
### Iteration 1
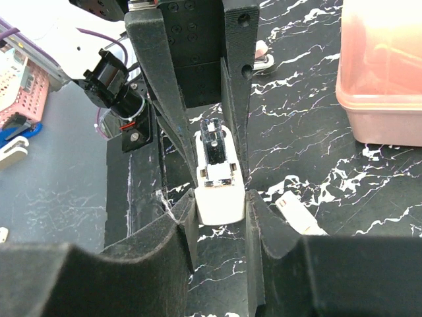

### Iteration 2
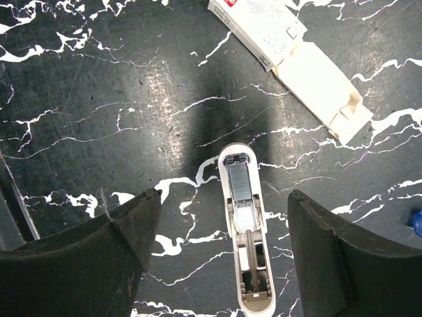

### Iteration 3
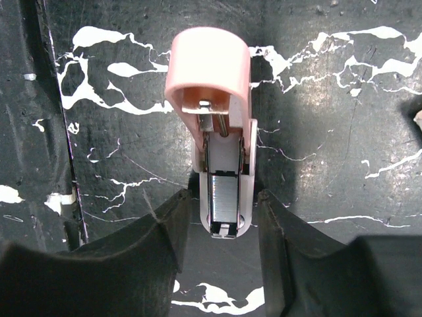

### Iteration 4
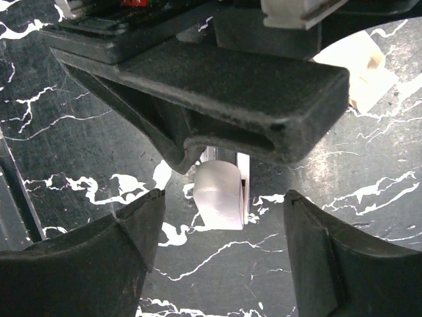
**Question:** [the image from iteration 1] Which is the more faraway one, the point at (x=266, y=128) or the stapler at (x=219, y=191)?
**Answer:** point at (x=266, y=128)

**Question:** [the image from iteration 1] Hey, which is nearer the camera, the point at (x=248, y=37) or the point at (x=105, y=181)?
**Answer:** point at (x=248, y=37)

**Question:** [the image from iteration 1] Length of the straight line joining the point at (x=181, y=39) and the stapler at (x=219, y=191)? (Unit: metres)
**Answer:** 0.114

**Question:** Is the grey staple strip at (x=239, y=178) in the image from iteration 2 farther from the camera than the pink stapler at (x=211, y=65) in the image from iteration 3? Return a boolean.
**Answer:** true

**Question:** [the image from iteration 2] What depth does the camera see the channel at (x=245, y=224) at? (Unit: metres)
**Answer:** 0.200

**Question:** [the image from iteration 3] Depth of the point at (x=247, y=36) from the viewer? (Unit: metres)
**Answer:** 0.128

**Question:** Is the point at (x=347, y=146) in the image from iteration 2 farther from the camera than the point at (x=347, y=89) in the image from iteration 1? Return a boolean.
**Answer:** false

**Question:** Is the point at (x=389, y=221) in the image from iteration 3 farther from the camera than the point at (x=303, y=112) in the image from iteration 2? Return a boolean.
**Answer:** false

